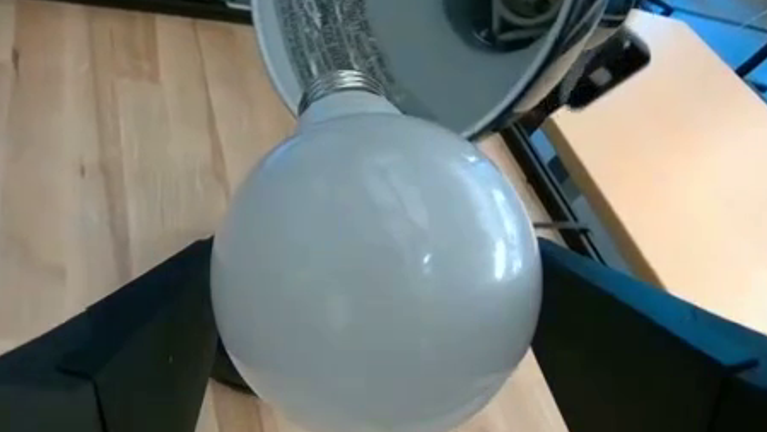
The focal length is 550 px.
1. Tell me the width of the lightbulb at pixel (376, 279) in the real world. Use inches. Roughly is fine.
Probably around 2 inches.
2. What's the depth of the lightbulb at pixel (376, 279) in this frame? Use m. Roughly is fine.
Its depth is about 0.08 meters.
